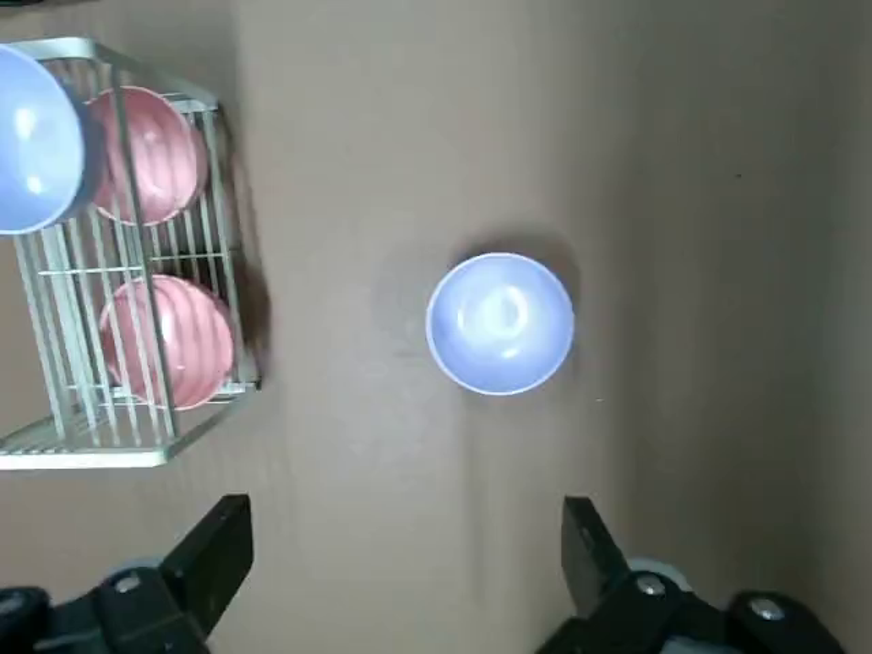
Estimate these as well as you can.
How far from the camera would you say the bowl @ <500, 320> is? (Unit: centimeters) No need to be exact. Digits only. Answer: 53
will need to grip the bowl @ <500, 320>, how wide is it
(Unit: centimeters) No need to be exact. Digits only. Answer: 14
